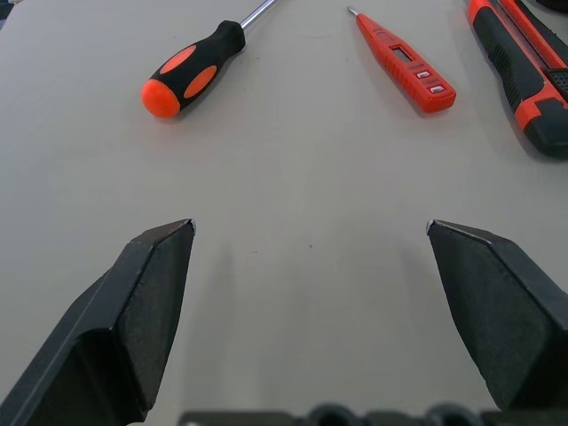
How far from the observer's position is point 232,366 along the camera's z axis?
0.411 ft

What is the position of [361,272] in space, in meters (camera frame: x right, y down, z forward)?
(0.031, 0.023, 0.137)

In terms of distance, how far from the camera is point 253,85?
0.21m

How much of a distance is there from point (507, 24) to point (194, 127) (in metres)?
0.19

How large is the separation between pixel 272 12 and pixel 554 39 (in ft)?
0.57

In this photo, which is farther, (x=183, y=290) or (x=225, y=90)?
(x=225, y=90)

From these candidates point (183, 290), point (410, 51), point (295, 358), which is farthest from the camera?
point (410, 51)

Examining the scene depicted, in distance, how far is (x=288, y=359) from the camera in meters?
0.12

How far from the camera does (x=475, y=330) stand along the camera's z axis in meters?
0.08

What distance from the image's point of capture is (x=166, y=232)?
0.276 ft

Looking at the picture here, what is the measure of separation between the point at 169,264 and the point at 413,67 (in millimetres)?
170

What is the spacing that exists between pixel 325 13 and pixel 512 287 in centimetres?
23.6

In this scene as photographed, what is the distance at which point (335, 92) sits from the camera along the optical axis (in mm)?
199

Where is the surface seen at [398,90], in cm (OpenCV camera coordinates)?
(6.5, -6.9, 19.4)

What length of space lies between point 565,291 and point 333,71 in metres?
0.16

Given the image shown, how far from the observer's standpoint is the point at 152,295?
70 millimetres

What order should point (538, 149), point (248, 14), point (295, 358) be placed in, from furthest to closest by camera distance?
point (248, 14) → point (538, 149) → point (295, 358)

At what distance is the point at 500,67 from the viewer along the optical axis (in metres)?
0.19

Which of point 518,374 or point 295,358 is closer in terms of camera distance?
point 518,374

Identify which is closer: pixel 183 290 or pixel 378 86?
pixel 183 290

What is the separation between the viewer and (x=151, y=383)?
6.9 centimetres

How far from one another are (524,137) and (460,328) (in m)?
0.13

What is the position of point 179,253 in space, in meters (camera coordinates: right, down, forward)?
(-0.027, 0.010, 0.091)
